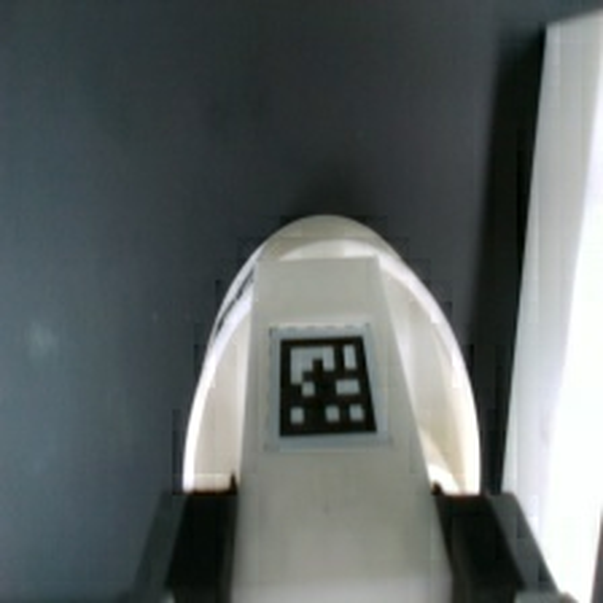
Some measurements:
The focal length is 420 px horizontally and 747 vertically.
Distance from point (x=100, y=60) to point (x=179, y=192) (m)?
~0.036 m
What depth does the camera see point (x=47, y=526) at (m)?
It's about 0.174 m away.
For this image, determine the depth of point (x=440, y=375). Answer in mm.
About 165 mm from the camera.
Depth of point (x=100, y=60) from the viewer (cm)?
15.1 cm, roughly.
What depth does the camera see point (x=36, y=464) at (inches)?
The depth is 6.7 in.
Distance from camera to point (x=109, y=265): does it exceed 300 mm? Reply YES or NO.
NO
